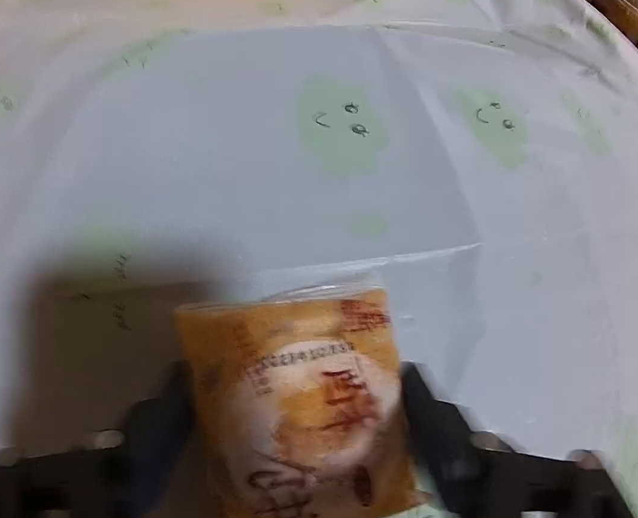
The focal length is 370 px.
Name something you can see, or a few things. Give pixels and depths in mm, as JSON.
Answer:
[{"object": "light blue tablecloth", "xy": [244, 137], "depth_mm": 154}, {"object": "orange-brown snack packet", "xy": [304, 418], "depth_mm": 91}]

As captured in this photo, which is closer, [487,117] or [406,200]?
[406,200]

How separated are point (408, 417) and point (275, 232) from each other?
0.263 feet

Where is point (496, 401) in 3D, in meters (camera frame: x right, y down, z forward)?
(0.067, 0.052, 0.118)

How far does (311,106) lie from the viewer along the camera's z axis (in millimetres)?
166

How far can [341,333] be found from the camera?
0.106m

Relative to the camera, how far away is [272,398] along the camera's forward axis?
93 millimetres

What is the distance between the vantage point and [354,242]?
0.138 metres

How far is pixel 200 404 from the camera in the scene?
9.2 centimetres

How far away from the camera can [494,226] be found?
14.9cm

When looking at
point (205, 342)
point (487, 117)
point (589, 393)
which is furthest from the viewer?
point (487, 117)

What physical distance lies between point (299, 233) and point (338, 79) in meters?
0.096

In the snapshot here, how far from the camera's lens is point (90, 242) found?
0.412 feet

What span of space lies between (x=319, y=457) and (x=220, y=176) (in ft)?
0.364

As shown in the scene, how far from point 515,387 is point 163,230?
148mm

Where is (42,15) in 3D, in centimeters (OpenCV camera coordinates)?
(-29.6, -27.4, 25.1)

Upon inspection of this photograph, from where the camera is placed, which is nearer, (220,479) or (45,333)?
(220,479)

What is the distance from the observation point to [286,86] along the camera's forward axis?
0.562 ft
